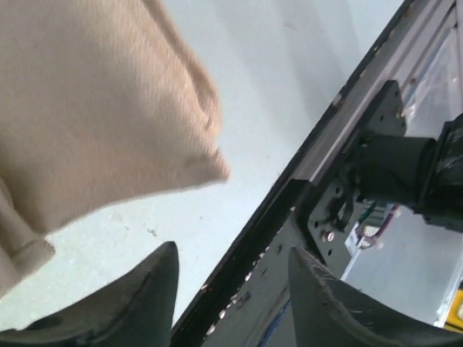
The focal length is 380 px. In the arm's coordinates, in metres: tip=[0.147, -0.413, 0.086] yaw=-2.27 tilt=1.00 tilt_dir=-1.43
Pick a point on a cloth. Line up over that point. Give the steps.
Cloth: pixel (43, 116)
Where the gripper would land: (130, 224)
Gap right in the picture ≈ -0.041 m
Gap up in the picture ≈ 0.054 m
Picture right, in the arm's axes = (cos(yaw), sin(yaw)) = (cos(-2.27), sin(-2.27)) = (-0.644, -0.765)
Picture up, in the arm's axes = (-sin(yaw), cos(yaw)) = (0.765, -0.644)
Move = gap right × picture right + gap up × picture up = -0.041 × (-0.644, -0.765) + 0.054 × (0.765, -0.644) = (0.068, -0.003) m
New position = tip + move = (0.147, -0.413) + (0.068, -0.003) = (0.215, -0.416) m
Length of the move = √(0.068² + (-0.003)²) = 0.068 m
Lined up to begin with (within 0.02 m)? 0.068 ≥ 0.02, so no
